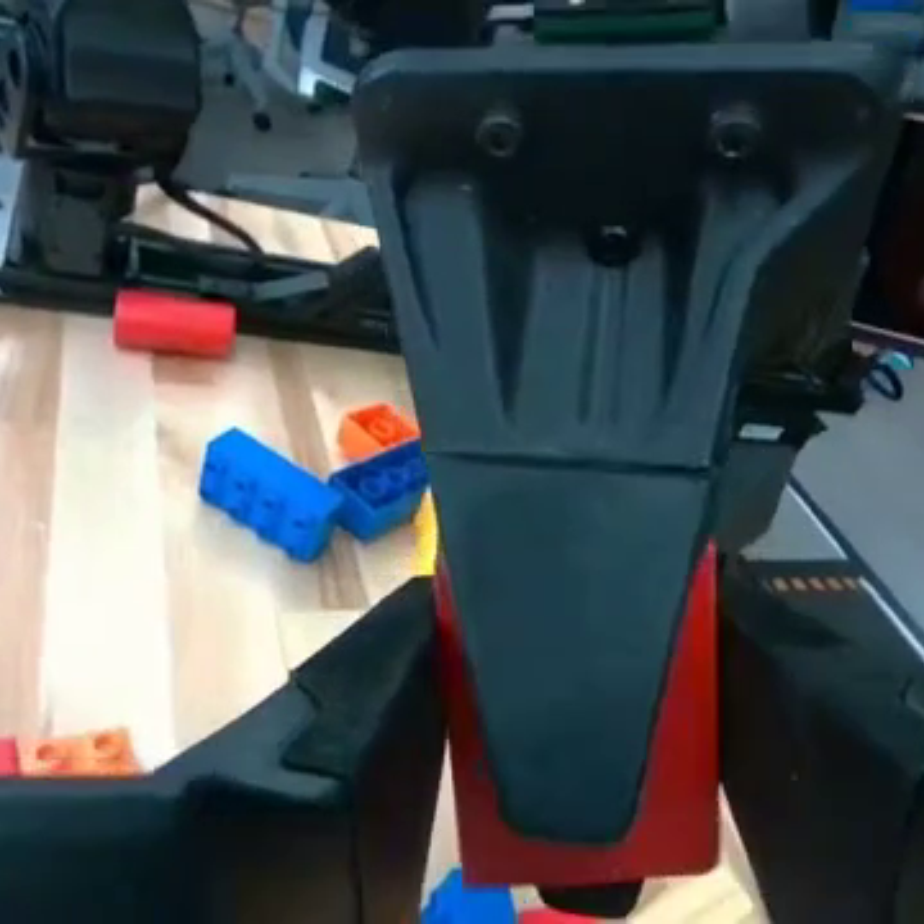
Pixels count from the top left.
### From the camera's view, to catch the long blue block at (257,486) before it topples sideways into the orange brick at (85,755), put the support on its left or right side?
left

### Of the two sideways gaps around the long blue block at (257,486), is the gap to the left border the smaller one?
yes

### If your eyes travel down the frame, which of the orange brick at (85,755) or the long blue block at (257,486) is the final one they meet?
the orange brick

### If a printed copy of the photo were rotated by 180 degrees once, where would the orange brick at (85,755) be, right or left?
right

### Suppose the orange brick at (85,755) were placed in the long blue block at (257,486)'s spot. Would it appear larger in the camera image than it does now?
no

